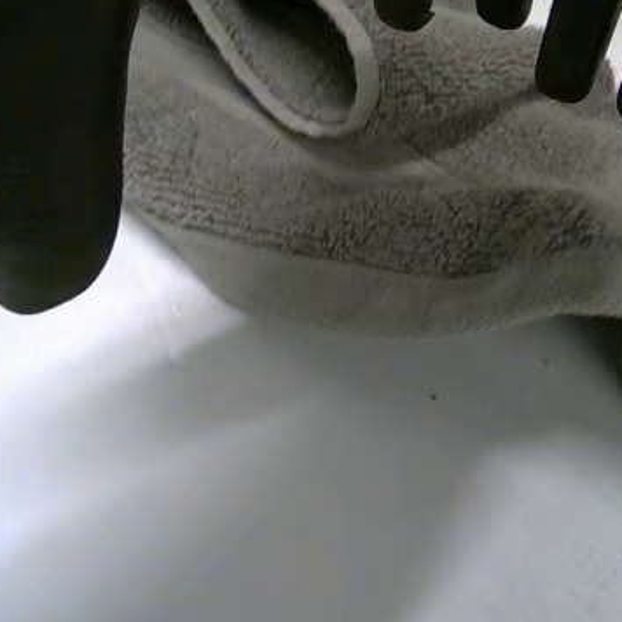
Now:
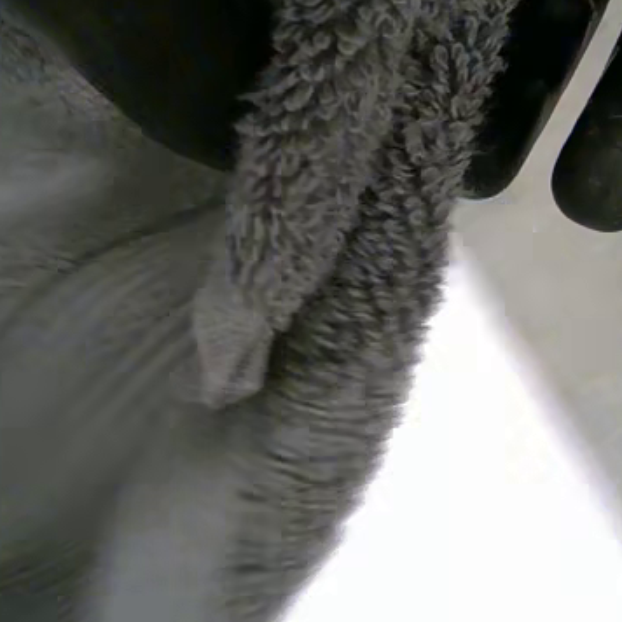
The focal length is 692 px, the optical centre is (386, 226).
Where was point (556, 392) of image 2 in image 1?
out of view
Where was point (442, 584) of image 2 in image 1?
out of view
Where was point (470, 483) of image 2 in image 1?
out of view
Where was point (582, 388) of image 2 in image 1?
out of view
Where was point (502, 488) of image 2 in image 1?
out of view
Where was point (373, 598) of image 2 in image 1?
out of view
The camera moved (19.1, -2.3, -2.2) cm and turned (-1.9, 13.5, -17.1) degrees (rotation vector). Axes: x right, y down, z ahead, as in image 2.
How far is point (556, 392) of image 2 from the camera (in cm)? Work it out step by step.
Same point in image 1: out of view, so can't triangulate
Estimated depth: about 65.0 cm
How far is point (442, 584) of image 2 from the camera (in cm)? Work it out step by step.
Same point in image 1: out of view, so can't triangulate
Estimated depth: about 43.3 cm
